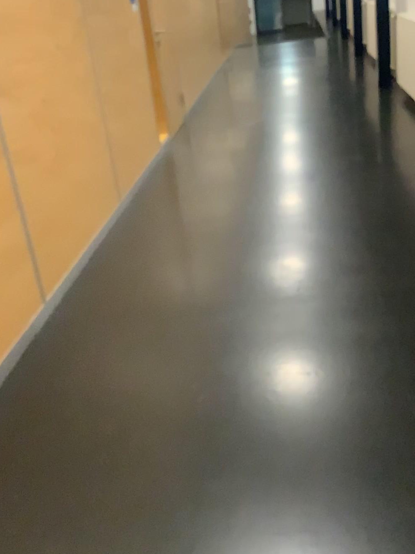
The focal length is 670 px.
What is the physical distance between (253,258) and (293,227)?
488 millimetres

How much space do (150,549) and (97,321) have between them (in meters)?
1.52

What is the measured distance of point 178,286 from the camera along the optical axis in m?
3.49

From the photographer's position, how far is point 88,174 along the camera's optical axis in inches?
165

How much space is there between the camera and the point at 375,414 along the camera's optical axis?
2.30 metres

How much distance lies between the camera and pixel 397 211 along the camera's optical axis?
4.08 meters

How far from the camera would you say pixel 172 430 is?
7.80 feet

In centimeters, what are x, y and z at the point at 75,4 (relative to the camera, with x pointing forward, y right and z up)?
(412, -81, 167)

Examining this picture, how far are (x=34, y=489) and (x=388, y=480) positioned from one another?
3.63 feet

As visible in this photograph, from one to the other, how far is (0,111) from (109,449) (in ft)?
5.21

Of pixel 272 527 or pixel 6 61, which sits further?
pixel 6 61

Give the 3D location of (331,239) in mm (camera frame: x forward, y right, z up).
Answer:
(3788, 701, 211)

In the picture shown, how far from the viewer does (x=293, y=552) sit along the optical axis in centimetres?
180

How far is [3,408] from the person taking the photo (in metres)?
2.65

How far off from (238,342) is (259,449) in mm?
722

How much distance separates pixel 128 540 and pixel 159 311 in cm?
145

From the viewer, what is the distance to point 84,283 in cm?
368

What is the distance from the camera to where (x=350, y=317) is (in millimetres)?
2940

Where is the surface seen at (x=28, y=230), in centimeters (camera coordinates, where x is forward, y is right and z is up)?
(324, -86, 22)
